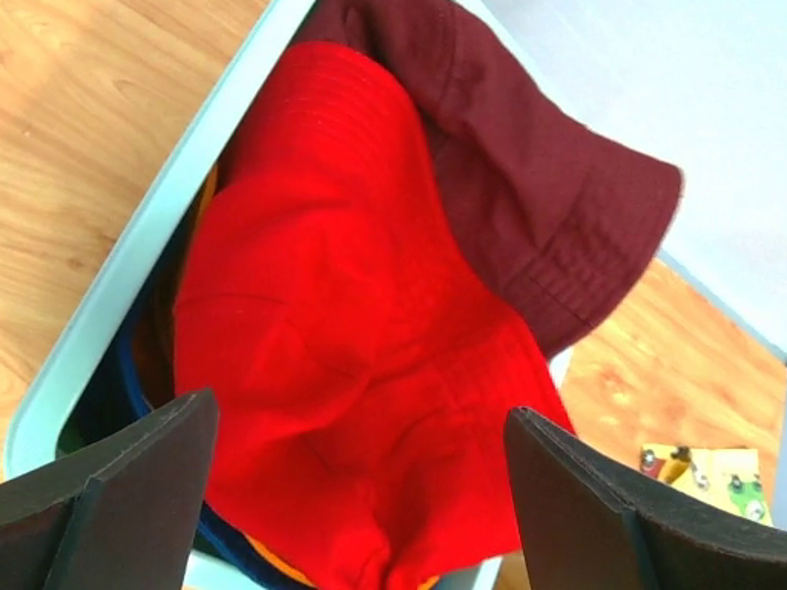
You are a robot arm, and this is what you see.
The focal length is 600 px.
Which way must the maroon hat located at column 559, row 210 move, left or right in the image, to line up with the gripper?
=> left
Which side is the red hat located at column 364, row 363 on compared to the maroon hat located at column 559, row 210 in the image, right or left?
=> left
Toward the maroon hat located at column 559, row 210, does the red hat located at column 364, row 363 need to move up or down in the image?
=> up
